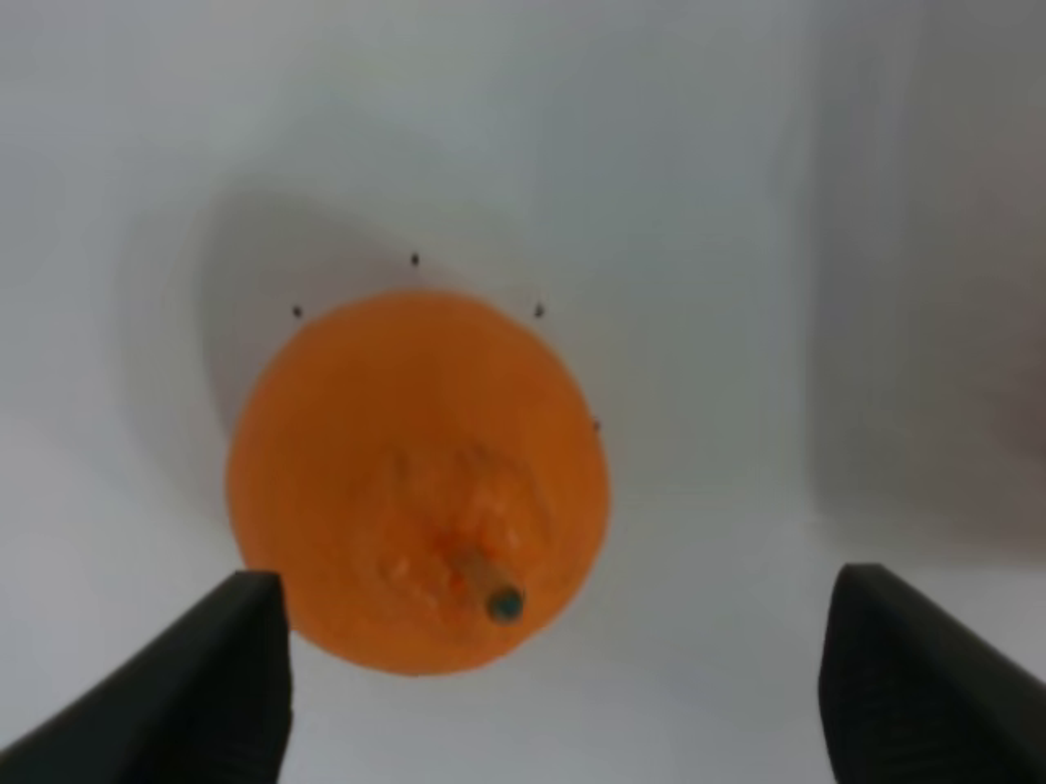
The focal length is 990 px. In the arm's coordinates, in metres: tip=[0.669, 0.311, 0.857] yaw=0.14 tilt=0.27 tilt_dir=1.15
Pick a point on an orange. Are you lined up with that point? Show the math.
Orange: pixel (419, 482)
Spot straight below the gripper: (505, 514)
Gap right in the image: about -0.015 m
Gap up in the image: about 0.006 m
Image right, in the arm's axes = (cos(yaw), sin(yaw)) = (cos(0.14), sin(0.14)) = (0.990, 0.140)
Image up, in the arm's axes = (-sin(yaw), cos(yaw)) = (-0.140, 0.990)
Move = gap right * image right + gap up * image up = -0.015 * (0.990, 0.140) + 0.006 * (-0.140, 0.990) = (-0.016, 0.004) m
New position = tip + move = (0.669, 0.311) + (-0.016, 0.004) = (0.653, 0.315) m
Distance to move = sqrt((-0.016)^2 + 0.004^2) = 0.016 m
Lined up (within 0.02 m)? 0.016 < 0.02, so yes
